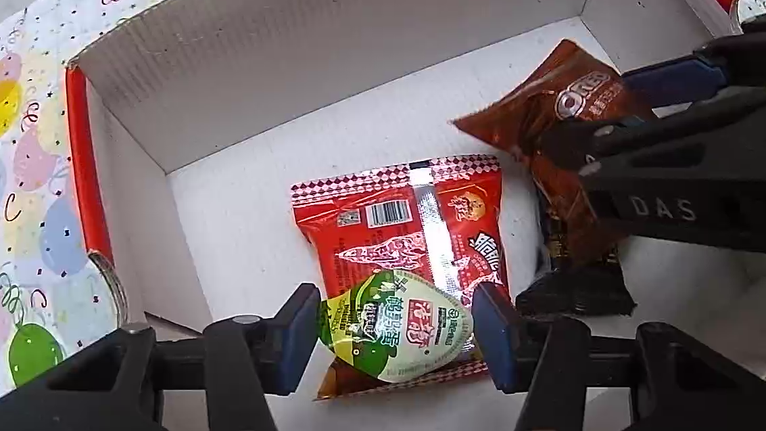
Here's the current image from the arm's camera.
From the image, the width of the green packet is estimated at 4.0 cm.
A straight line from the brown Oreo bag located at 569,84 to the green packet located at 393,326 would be 12.7 cm long.
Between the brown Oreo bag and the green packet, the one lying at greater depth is the brown Oreo bag.
